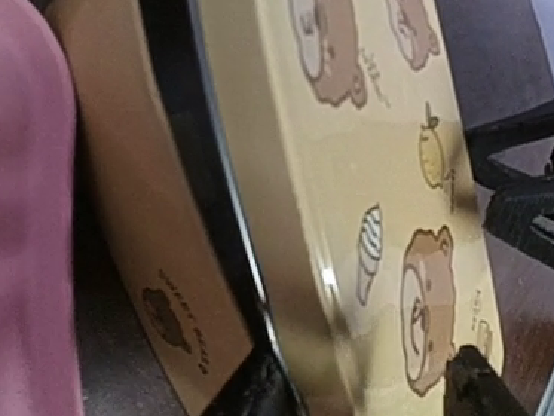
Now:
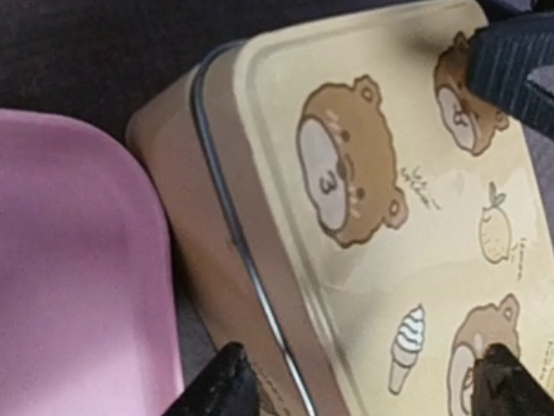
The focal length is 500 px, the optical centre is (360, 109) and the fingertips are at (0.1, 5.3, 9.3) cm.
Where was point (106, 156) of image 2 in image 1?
[20, 21]
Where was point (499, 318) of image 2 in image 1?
[438, 249]
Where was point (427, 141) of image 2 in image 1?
[379, 34]
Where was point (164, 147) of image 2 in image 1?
[82, 27]
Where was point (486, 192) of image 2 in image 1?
[423, 110]
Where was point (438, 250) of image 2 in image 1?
[390, 151]
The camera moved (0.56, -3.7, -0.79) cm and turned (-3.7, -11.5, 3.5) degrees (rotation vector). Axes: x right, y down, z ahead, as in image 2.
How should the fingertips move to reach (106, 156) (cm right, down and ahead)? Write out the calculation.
Match in image 1: (20, 21)
Lens distortion: too large to triangulate
Depth by eye ~ 12.6 cm
Right of the camera ~ -7.0 cm
Down from the camera ~ 1.3 cm
From the fingertips = (right, down, depth) - fingertips = (-7.0, 1.3, 12.6) - (0.1, 5.3, 9.3) = (-7.1, -4.0, 3.3) cm
If I closed now, would that point be between the fingertips? no
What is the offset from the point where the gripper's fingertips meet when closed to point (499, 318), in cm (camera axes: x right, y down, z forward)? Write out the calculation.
Match in image 1: (438, 249)
Lens distortion: too large to triangulate
Depth by eye ~ 14.9 cm
Right of the camera ~ 4.5 cm
Down from the camera ~ 6.8 cm
From the fingertips = (right, down, depth) - fingertips = (4.5, 6.8, 14.9) - (0.1, 5.3, 9.3) = (4.4, 1.5, 5.6) cm
If I closed now, would that point be between the fingertips? no
